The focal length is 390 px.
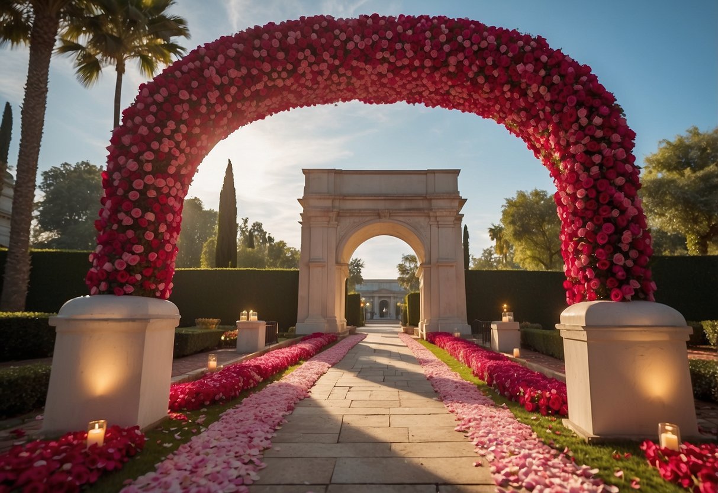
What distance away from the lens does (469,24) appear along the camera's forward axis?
189 inches

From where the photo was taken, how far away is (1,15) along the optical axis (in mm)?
11531

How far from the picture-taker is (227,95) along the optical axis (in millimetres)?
4781

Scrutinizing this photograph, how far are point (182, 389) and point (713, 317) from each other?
22220mm

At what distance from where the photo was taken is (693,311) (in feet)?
59.2

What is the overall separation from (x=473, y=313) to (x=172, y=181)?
18.5m

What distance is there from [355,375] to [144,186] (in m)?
5.54

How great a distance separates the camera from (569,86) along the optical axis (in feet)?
14.1

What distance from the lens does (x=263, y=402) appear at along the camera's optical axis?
534 centimetres

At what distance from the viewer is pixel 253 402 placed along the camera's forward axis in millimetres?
5355

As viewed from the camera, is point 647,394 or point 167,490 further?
point 647,394

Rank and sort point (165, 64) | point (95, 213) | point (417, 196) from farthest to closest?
point (95, 213), point (417, 196), point (165, 64)

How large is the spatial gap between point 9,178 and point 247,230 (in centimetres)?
3133

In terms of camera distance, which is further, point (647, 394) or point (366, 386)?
point (366, 386)

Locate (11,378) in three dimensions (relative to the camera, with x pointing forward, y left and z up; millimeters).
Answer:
(4961, 4384, -1662)

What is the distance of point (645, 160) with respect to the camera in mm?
25875

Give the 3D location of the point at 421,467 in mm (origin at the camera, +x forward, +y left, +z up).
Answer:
(3260, -520, -1828)

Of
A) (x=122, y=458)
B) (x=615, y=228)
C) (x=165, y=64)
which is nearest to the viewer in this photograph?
(x=122, y=458)

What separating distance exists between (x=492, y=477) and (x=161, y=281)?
3.82 metres

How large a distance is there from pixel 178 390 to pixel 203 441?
6.23 ft

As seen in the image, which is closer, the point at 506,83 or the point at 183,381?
the point at 506,83

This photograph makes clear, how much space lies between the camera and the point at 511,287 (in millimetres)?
20406

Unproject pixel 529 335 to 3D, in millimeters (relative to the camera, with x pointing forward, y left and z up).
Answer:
(13859, -6009, -3140)
